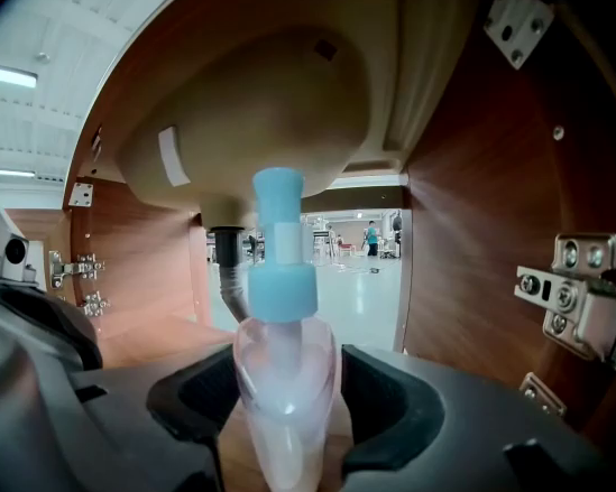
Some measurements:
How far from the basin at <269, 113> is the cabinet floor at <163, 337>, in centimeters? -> 38.8 cm
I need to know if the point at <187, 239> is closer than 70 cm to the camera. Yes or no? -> yes
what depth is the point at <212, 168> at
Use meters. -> 0.147 m
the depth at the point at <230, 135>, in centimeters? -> 12.2 cm
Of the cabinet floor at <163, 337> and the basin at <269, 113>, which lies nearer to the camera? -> the basin
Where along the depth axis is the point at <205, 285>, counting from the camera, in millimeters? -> 459 mm
